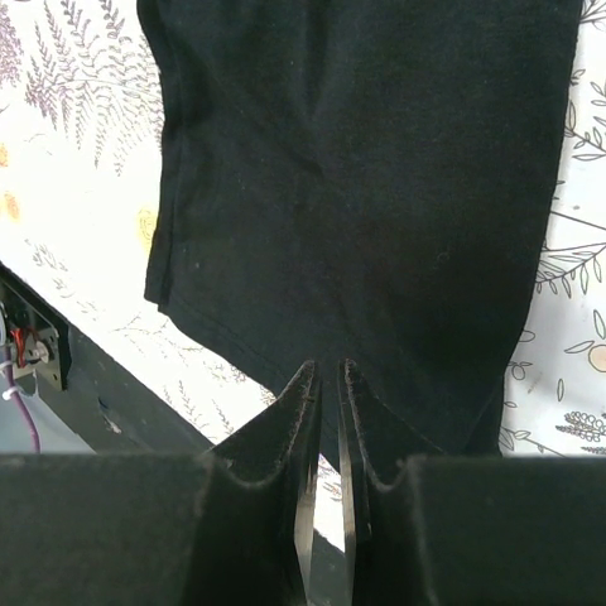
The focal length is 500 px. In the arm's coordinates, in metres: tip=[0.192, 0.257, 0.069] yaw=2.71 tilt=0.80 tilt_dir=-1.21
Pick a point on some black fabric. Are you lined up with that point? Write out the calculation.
Black fabric: pixel (362, 148)
Spot straight below the gripper: (411, 321)
Gap right in the picture ≈ -0.021 m
Gap up in the picture ≈ 0.063 m
Picture right, in the arm's axes = (cos(yaw), sin(yaw)) = (cos(2.71), sin(2.71)) = (-0.908, 0.418)
Picture up, in the arm's axes = (-sin(yaw), cos(yaw)) = (-0.418, -0.908)
Move = gap right × picture right + gap up × picture up = -0.021 × (-0.908, 0.418) + 0.063 × (-0.418, -0.908) = (-0.007, -0.066) m
New position = tip + move = (0.192, 0.257) + (-0.007, -0.066) = (0.185, 0.191) m
Distance to move = √((-0.007)² + (-0.066)²) = 0.066 m
Lined up (within 0.02 m)? 0.066 ≥ 0.02, so no
